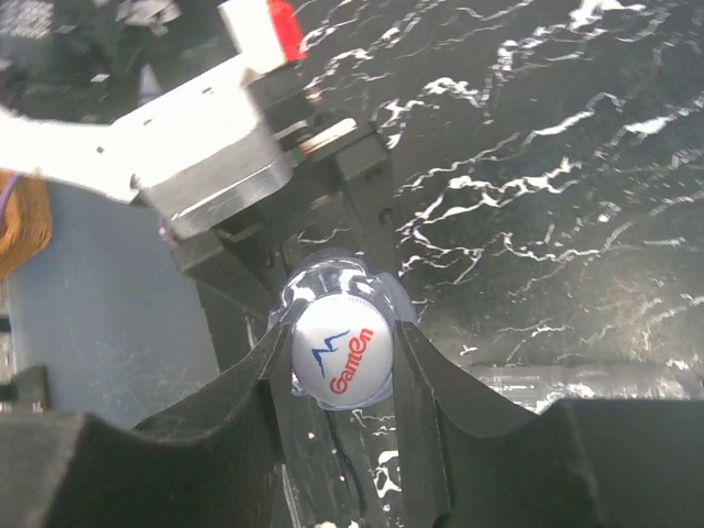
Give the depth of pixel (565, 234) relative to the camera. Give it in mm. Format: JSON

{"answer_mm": 417}

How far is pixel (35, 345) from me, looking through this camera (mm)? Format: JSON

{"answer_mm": 712}

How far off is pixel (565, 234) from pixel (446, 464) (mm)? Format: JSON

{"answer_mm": 394}

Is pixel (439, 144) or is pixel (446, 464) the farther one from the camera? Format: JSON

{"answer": "pixel (439, 144)"}

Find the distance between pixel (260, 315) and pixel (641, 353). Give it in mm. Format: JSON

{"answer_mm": 315}

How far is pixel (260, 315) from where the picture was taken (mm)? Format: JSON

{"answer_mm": 242}

